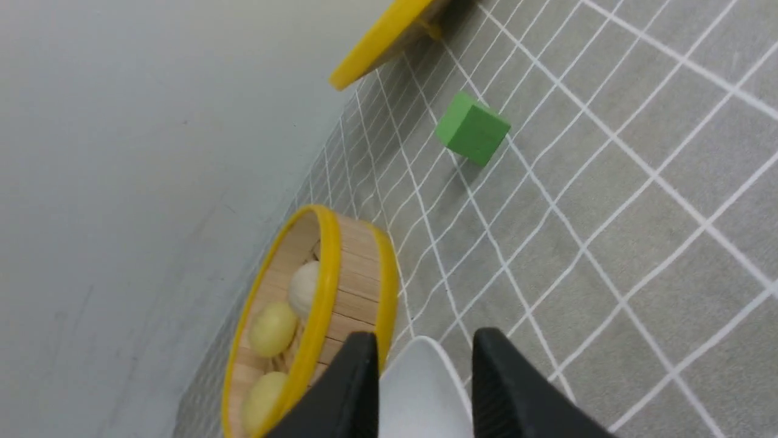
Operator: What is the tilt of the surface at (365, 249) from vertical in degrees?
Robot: 0°
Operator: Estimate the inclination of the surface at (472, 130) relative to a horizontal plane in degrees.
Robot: 89°
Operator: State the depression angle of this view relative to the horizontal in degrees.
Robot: 22°
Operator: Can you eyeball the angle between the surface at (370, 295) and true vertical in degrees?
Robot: 0°
